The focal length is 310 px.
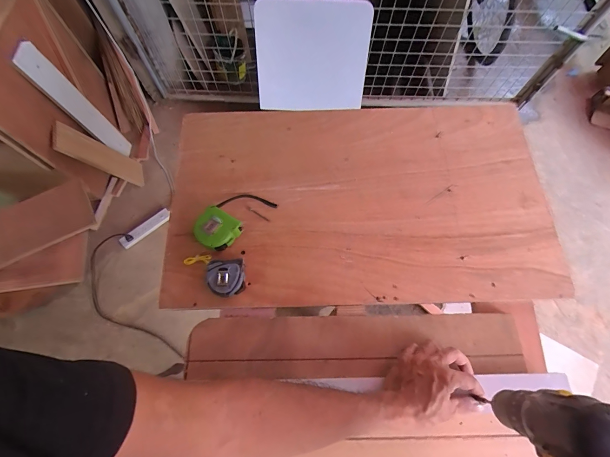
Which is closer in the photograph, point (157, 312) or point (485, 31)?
point (157, 312)

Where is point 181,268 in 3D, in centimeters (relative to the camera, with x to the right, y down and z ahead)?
(-22.4, 7.3, 55.6)

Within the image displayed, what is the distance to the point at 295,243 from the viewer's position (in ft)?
1.911

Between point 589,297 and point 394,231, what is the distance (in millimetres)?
1444

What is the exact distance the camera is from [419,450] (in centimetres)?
46.8

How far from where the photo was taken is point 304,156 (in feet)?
2.109

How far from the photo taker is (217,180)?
2.031 feet

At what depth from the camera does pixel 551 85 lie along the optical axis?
186.5 cm

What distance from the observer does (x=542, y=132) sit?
1739mm

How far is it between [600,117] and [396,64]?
1363 millimetres

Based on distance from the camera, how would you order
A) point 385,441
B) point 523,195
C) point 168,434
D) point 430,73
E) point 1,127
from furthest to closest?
point 430,73 > point 1,127 > point 523,195 > point 385,441 > point 168,434

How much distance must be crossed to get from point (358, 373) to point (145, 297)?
1083mm

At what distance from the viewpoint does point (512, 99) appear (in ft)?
5.017

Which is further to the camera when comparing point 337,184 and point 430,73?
point 430,73

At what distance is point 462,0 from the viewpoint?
3.645 ft

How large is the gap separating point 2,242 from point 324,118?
103.7 cm

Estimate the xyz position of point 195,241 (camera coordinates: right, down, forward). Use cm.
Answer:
(-20.7, 2.5, 57.8)

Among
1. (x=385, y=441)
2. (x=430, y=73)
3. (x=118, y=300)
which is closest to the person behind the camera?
(x=385, y=441)

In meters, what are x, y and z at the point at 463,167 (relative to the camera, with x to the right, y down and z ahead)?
(0.334, -0.128, 0.645)

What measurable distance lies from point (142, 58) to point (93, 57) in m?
0.208

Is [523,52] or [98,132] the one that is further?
[523,52]

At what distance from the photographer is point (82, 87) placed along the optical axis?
3.485 feet

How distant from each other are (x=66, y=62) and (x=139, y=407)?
3.826 feet
